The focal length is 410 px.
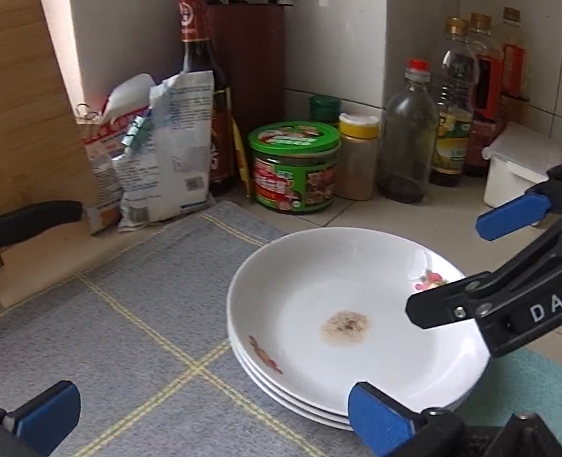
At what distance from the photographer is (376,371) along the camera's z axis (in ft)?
0.826

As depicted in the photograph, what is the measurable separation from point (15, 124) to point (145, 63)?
0.694ft

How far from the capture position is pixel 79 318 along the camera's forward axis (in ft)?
0.978

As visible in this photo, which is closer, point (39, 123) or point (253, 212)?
point (39, 123)

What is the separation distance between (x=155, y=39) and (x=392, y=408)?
50.1cm

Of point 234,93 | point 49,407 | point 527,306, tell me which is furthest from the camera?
point 234,93

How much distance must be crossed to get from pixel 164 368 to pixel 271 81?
39.3 centimetres

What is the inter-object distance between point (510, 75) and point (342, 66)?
1.203 ft

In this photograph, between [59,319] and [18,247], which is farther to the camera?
[18,247]

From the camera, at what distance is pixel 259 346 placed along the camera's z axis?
0.804ft

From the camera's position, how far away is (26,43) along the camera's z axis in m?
0.302

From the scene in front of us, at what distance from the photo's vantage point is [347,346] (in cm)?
26.7

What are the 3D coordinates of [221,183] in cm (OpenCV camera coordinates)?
(-7.0, -5.4, 49.2)

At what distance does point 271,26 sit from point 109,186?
11.02 inches

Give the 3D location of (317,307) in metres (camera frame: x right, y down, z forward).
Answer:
(0.027, 0.057, 0.295)

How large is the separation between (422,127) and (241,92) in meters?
0.218

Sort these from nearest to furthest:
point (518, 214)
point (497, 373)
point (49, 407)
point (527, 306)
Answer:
point (49, 407) → point (527, 306) → point (518, 214) → point (497, 373)

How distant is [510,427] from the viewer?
0.263ft

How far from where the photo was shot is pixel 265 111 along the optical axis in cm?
52.8

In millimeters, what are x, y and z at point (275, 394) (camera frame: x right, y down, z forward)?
(-2, 89, 211)

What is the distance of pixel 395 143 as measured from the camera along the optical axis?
1.556 feet

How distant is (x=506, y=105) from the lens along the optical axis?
64.4 cm

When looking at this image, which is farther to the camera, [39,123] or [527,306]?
[39,123]
